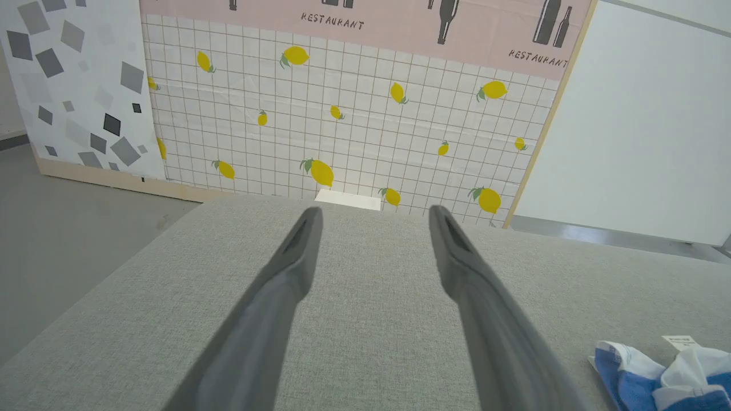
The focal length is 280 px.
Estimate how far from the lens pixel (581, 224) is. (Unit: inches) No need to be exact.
47 in
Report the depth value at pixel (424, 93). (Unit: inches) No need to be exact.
33 in
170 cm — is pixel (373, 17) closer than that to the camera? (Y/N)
Y
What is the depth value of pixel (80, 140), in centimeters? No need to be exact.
97 cm
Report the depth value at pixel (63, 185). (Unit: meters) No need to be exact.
1.04 m
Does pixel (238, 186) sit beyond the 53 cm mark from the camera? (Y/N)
Y
